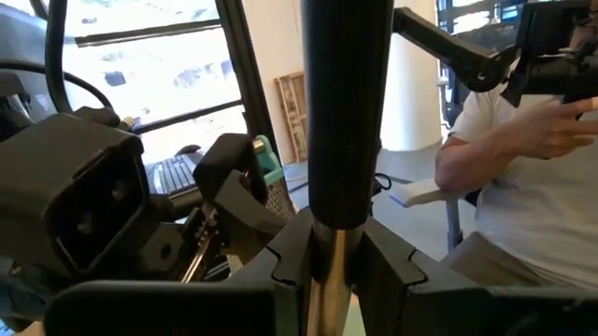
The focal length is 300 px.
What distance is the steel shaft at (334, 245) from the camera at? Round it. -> 0.08 m.
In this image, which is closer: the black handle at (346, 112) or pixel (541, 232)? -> The black handle at (346, 112).
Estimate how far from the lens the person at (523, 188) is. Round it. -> 0.67 m.
